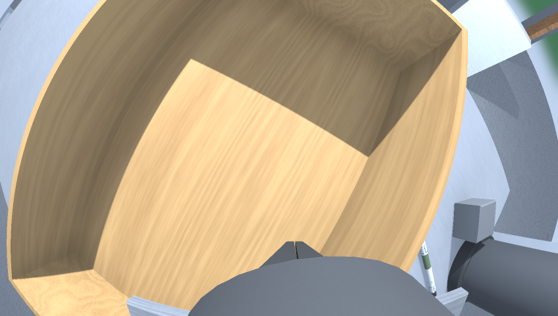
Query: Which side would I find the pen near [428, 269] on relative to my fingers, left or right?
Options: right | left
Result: right
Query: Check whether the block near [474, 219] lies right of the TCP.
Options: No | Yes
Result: Yes
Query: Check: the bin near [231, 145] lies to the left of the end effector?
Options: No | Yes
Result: Yes
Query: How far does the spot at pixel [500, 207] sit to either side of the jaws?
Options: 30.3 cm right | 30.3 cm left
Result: 30.3 cm right
